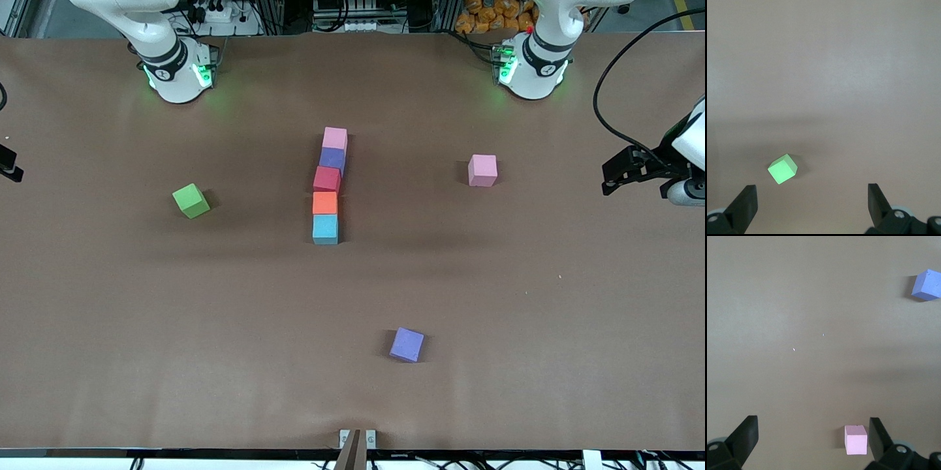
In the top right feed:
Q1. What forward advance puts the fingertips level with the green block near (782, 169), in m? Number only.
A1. 0.382

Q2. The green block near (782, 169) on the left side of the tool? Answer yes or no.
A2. yes

